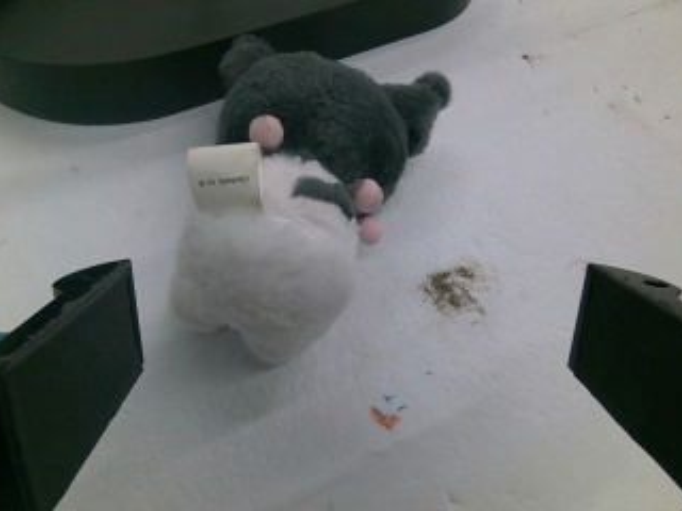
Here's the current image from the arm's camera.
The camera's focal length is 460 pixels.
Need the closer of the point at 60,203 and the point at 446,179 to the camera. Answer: The point at 60,203
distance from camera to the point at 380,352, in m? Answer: 0.153 m
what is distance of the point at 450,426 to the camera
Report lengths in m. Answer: 0.143 m
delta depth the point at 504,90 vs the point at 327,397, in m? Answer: 0.094 m
